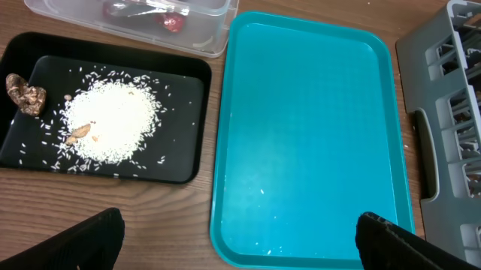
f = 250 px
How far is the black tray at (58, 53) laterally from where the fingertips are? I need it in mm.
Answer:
To line the gripper up with the black tray, it needs to move 269 mm left.
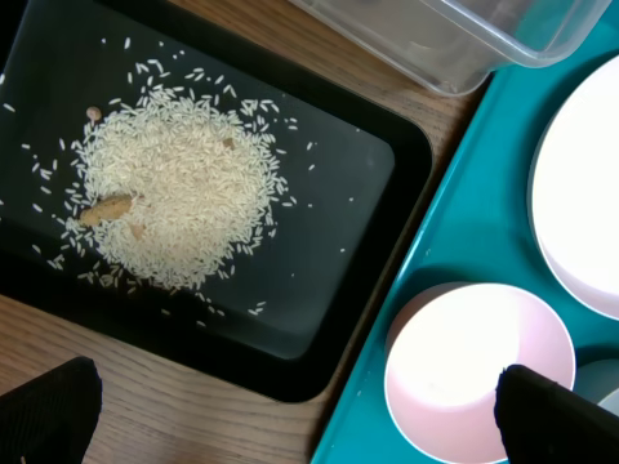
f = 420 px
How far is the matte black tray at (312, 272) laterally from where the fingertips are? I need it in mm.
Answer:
To line the gripper up with the matte black tray, it needs to move 9 mm right.
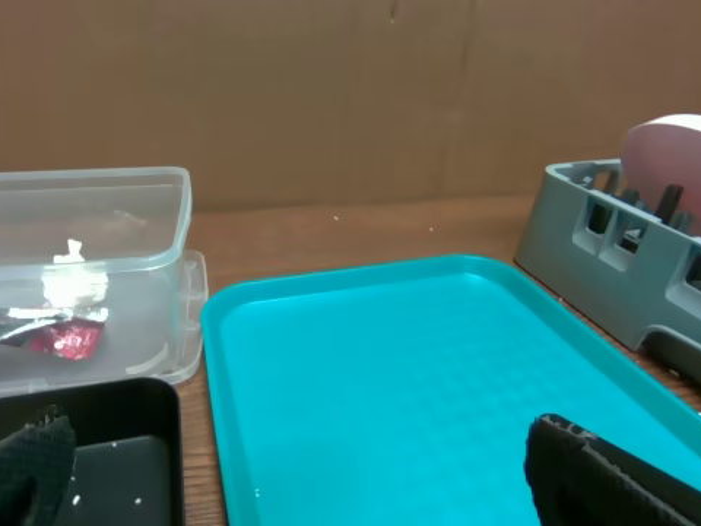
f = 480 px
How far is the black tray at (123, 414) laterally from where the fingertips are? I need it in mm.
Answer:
To line the gripper up with the black tray, it needs to move 108 mm left.
